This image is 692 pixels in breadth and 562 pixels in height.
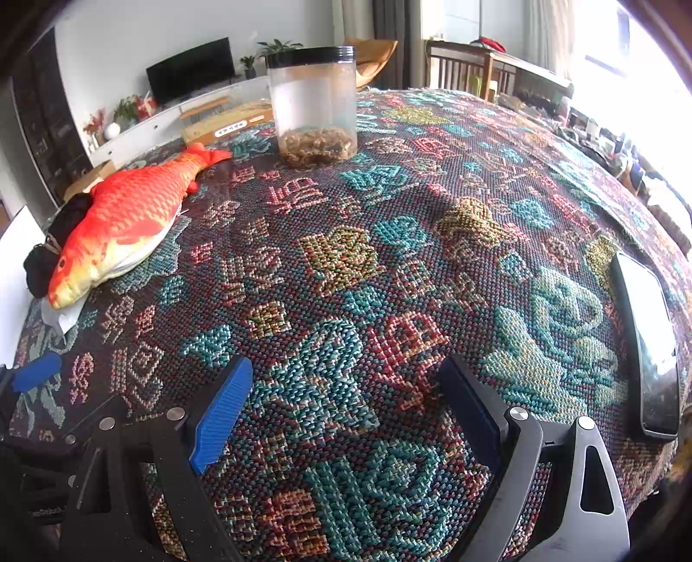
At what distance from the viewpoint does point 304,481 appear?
0.089 metres

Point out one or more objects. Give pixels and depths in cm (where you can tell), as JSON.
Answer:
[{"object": "dark phone", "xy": [648, 345]}, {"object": "clear jar", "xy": [315, 108]}, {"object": "fish", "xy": [121, 224], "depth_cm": 15.0}]

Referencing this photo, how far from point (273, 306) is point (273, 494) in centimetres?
9.8

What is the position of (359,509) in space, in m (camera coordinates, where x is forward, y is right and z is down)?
(0.079, 0.007, 0.089)

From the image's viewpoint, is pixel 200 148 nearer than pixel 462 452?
No

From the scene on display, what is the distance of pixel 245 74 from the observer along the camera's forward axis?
1.919 m

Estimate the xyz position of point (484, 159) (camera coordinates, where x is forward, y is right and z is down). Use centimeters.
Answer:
(24.7, 16.1, -14.4)

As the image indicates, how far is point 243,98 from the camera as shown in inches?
78.40

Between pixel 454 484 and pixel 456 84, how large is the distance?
2.458 meters

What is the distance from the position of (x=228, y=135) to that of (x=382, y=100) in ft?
0.962

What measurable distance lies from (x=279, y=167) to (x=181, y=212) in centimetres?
10.9

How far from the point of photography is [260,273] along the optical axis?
0.523ft

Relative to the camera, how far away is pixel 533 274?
14.3 cm

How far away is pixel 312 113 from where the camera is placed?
210 mm

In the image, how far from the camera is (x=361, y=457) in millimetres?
94

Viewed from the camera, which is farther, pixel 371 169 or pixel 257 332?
pixel 371 169

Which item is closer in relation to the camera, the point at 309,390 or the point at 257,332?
the point at 309,390

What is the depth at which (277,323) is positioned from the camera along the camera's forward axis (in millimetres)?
139
